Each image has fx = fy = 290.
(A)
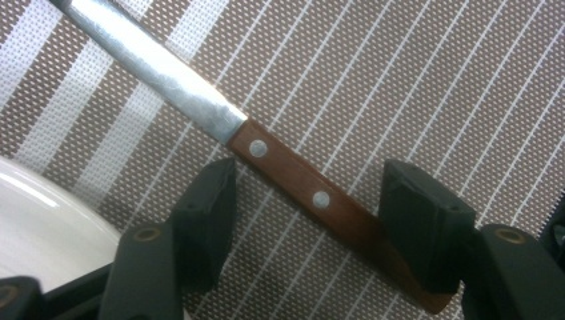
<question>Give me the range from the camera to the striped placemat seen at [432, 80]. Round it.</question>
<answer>The camera is 12 centimeters from the striped placemat seen at [432, 80].</answer>
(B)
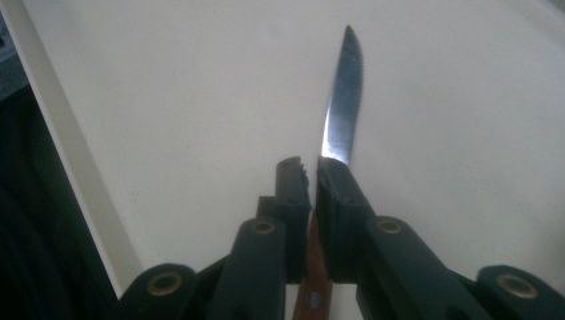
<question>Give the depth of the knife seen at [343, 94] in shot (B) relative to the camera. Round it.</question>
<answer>Estimated at 16 centimeters.</answer>
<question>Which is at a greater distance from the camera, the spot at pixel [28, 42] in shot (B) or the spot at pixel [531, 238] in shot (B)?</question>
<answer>the spot at pixel [28, 42] in shot (B)</answer>
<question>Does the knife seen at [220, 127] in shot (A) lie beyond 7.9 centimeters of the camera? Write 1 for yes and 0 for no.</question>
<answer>1</answer>
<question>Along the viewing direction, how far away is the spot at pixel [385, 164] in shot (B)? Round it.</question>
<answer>14 centimeters from the camera.</answer>
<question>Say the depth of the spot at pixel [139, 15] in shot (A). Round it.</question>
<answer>Depth: 11 centimeters.</answer>
